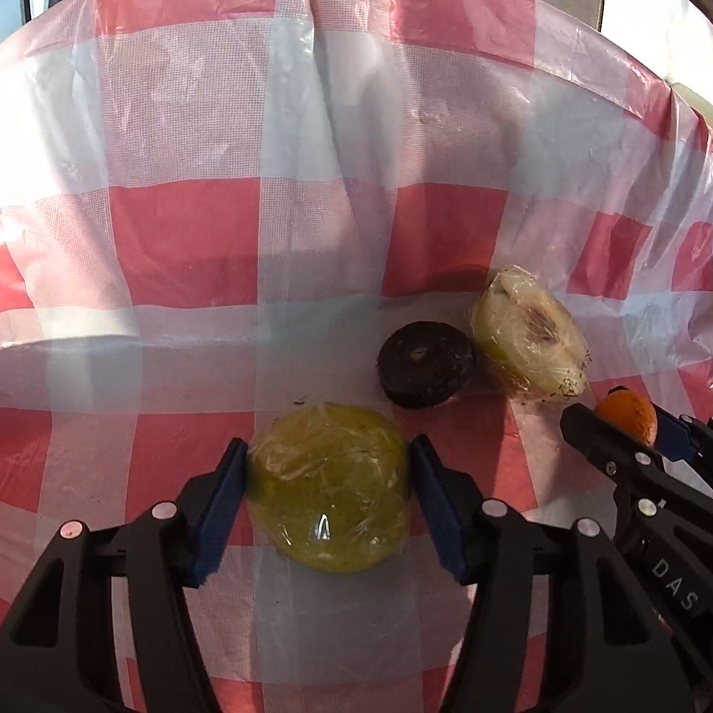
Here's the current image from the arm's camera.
What would you say the width of the dark wrinkled fruit at (x=428, y=360) is? [m]

0.038 m.

How far away does the orange at (x=614, y=412) sit from the point where this was shot? [m]

0.104 m.

Say the depth of the pale half fruit at (x=535, y=347). [m]

0.118 m.

